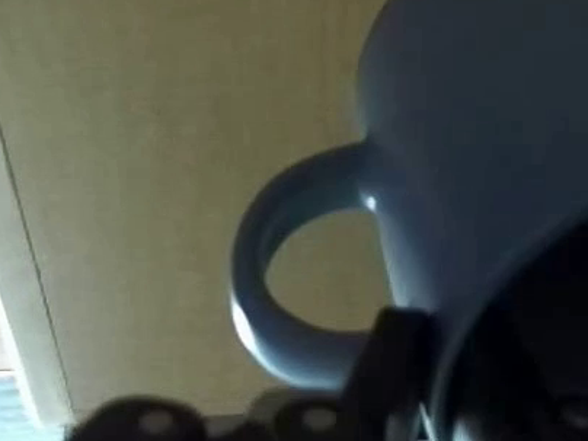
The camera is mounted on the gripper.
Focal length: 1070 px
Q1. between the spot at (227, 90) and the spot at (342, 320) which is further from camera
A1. The spot at (342, 320).

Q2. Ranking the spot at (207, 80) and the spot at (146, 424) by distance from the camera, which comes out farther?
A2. The spot at (207, 80).

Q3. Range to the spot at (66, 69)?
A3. 15.1 inches.

